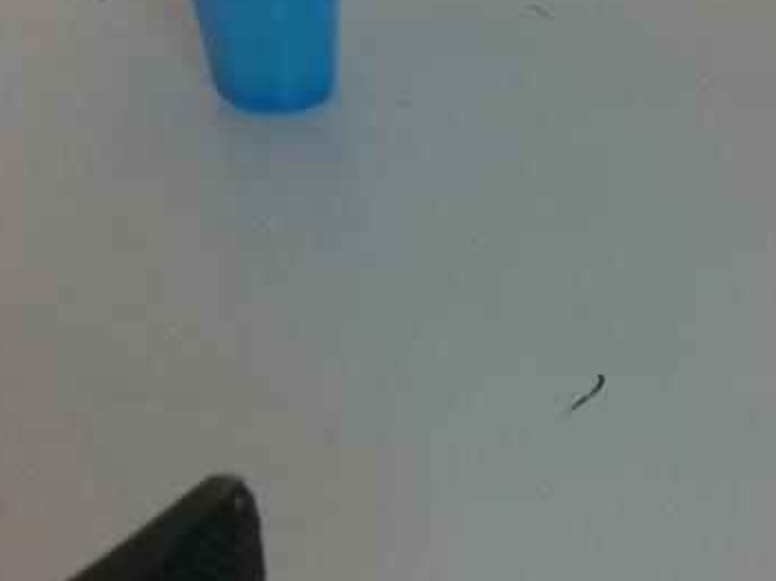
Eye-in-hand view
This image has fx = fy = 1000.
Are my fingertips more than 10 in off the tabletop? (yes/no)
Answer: no
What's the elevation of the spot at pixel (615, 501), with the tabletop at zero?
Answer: 0.0 in
